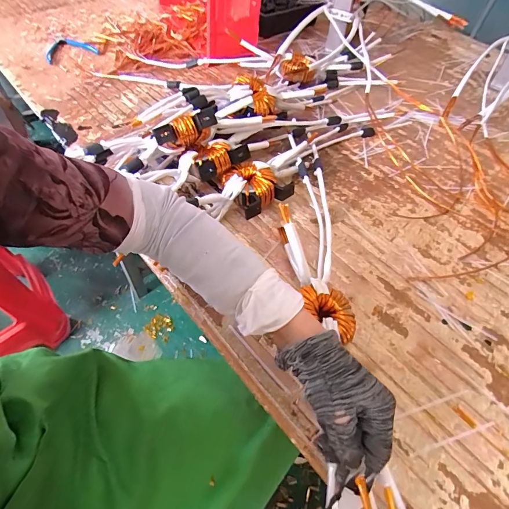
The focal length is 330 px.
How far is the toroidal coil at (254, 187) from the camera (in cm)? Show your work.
Edge pixels: (244, 216), (293, 182)
Actual size ≈ 10.1 cm
Apparent size = sqrt((293 - 244)^2 + (216 - 182)^2) = 60 px
Depth = focal length * actual size / apparent size = 330 * 10.1 / 60 = 55.5 cm
